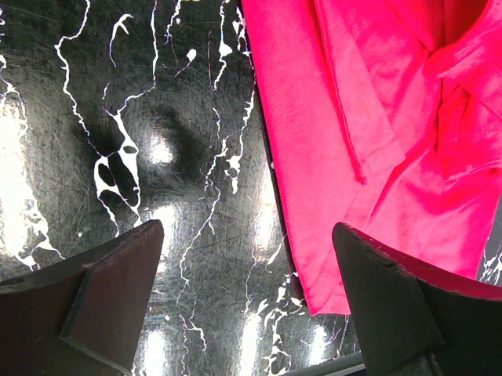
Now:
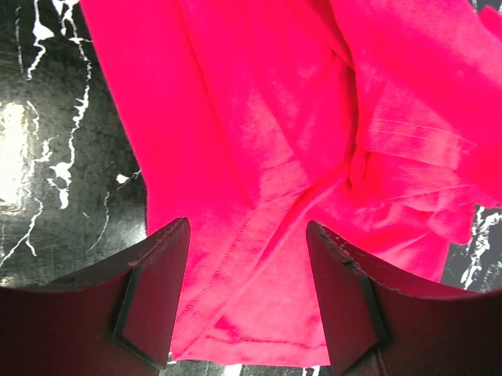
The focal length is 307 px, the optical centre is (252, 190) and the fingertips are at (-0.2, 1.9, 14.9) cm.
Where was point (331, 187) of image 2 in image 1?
[416, 160]
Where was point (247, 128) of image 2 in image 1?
[360, 118]
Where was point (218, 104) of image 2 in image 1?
[343, 100]
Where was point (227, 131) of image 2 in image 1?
[347, 122]
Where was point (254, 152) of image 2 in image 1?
[365, 137]
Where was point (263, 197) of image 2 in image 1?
[371, 174]
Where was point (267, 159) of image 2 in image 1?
[374, 142]
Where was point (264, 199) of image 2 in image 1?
[371, 175]
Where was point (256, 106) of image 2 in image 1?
[369, 99]
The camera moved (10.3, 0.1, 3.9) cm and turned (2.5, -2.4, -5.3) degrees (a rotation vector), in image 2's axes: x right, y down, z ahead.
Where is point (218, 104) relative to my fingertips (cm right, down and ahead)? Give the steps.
Match in image 1: (343, 100)
Lens distortion: small
Corrected for the turn = (343, 100) rotated by (-2.5, 2.4, 5.3) degrees = (363, 123)
Parallax in x = 363 - 218 = 145 px
Pixels from centre = 363 - 252 = 111 px
Depth = (focal length * move right - pixels from centre * move ahead) / parallax = (307 * 10.3 - 111 * 3.9) / 145 = (3162.1 - 432.9) / 145 = 2729.2 / 145 = 18.8 cm
Right of the camera = (x - centre x) * depth / focal length = (218 - 252) * 18.8 / 307 = -2.1 cm
Down from the camera = (y - centre y) * depth / focal length = (104 - 190) * 18.8 / 307 = -5.3 cm
Offset = (right, down, depth) - fingertips = (-2.1, -5.3, 18.8) - (-0.2, 1.9, 14.9) = (-1.9, -7.2, 3.9) cm
Between the fingers? no
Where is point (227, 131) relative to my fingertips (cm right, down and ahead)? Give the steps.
Match in image 1: (347, 122)
Lens distortion: small
Corrected for the turn = (347, 122) rotated by (-2.5, 2.4, 5.3) degrees = (366, 145)
Parallax in x = 366 - 227 = 139 px
Pixels from centre = 366 - 252 = 114 px
Depth = (focal length * move right - pixels from centre * move ahead) / parallax = (307 * 10.3 - 114 * 3.9) / 139 = (3162.1 - 444.6) / 139 = 2717.5 / 139 = 19.6 cm
Right of the camera = (x - centre x) * depth / focal length = (227 - 252) * 19.6 / 307 = -1.6 cm
Down from the camera = (y - centre y) * depth / focal length = (131 - 190) * 19.6 / 307 = -3.8 cm
Offset = (right, down, depth) - fingertips = (-1.6, -3.8, 19.6) - (-0.2, 1.9, 14.9) = (-1.4, -5.7, 4.7) cm
Between the fingers? no
